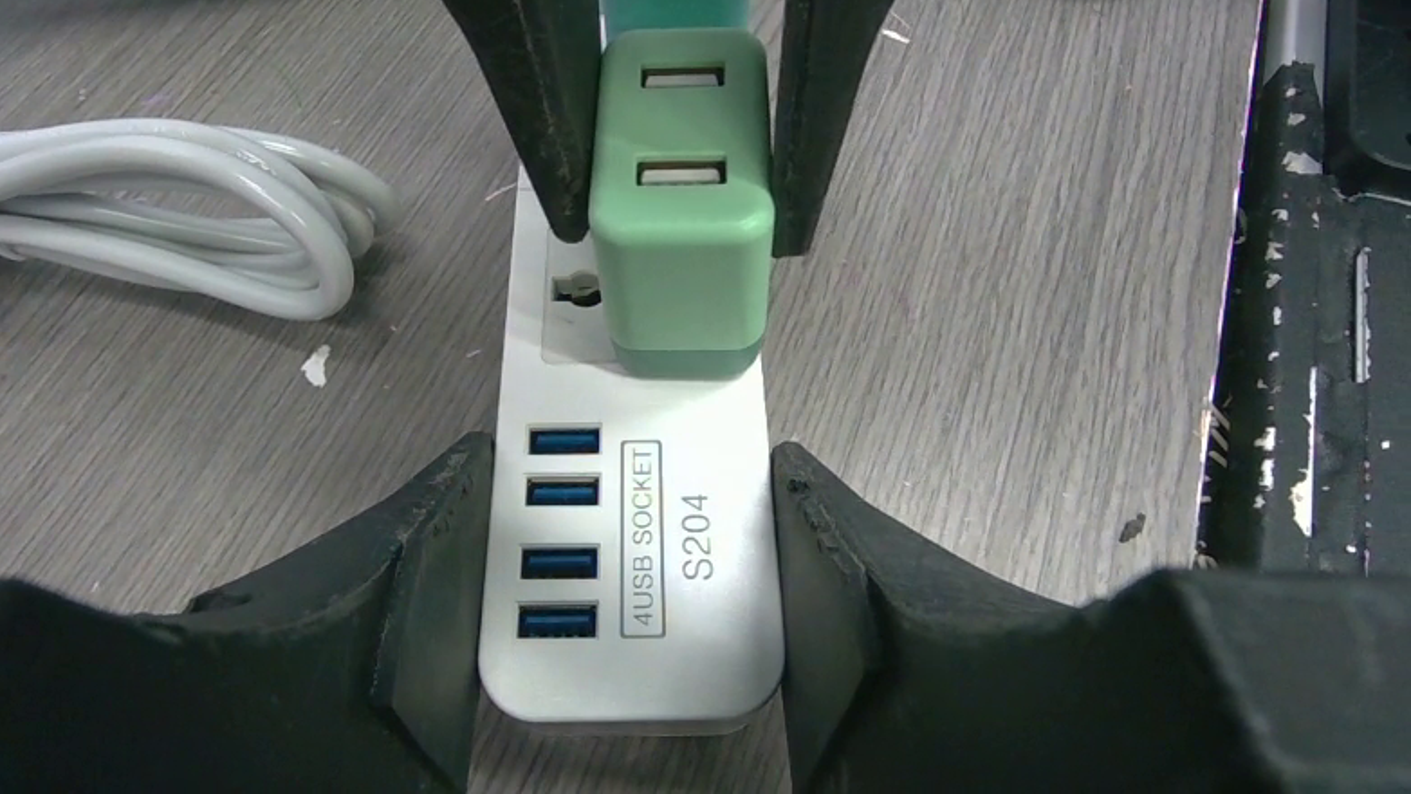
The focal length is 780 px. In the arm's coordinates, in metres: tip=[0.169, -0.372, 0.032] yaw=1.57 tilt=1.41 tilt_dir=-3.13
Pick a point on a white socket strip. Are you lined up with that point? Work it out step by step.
White socket strip: at (648, 650)
Going straight down, the gripper lands at: (632, 459)
Error right in the image ≈ 0.004 m
Error up in the image ≈ -0.037 m
Image right, in the arm's axes = (cos(yaw), sin(yaw)) = (cos(1.57), sin(1.57)) = (0.001, 1.000)
Image up, in the arm's axes = (-sin(yaw), cos(yaw)) = (-1.000, 0.001)
Move = error right × image right + error up × image up = 0.004 × (0.001, 1.000) + (-0.037) × (-1.000, 0.001) = (0.037, 0.004) m
Goal = tip + move = (0.169, -0.372) + (0.037, 0.004) = (0.206, -0.368) m
Distance to move = √(0.037² + 0.004²) = 0.037 m
Lined up (within 0.02 m)? 0.037 ≥ 0.02, so no
